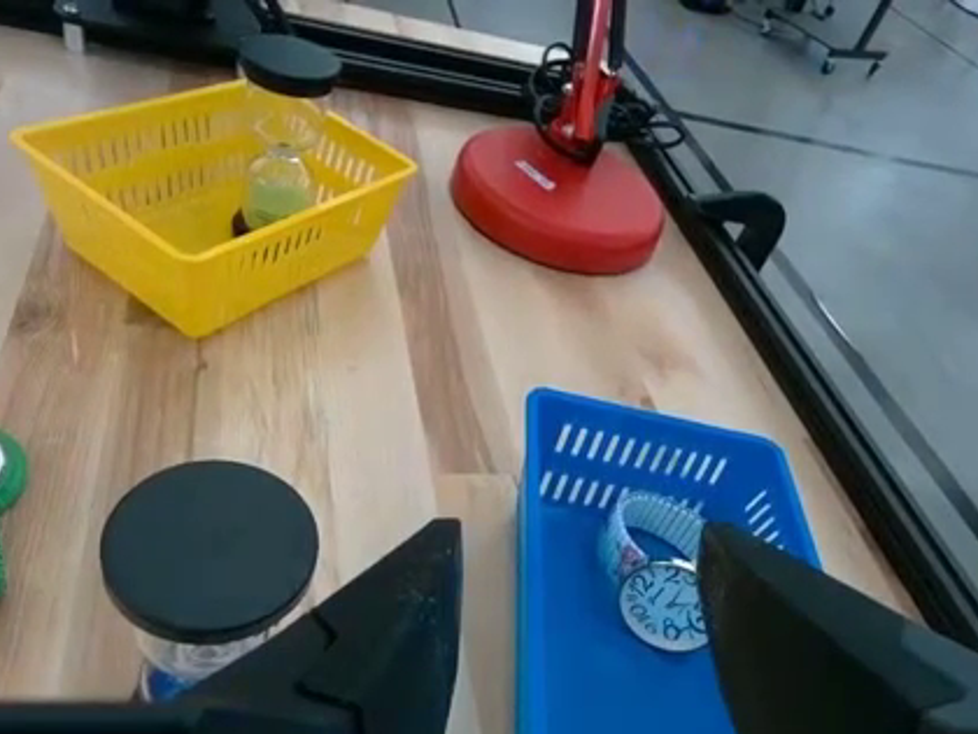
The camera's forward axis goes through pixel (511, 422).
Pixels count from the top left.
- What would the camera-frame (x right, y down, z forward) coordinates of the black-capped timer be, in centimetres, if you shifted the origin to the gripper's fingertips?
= (-7.7, 1.1, 5.6)
